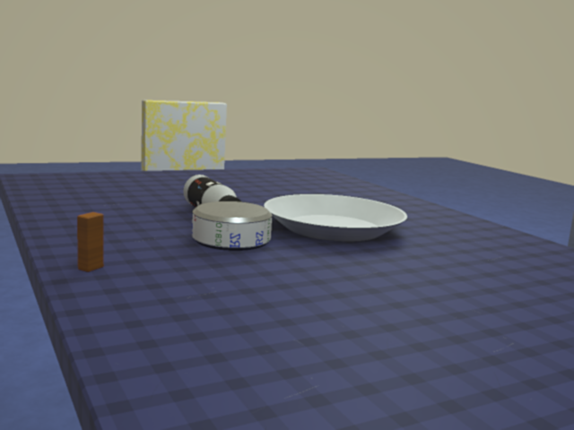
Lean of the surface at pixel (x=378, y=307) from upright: 90 deg
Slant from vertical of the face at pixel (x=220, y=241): 0 deg
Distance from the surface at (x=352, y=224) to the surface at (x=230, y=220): 7.8 in
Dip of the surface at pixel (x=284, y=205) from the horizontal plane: 40 deg
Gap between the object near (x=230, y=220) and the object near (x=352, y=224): 0.6 in
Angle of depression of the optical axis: 13 deg
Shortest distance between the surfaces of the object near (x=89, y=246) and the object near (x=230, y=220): 4.4 in
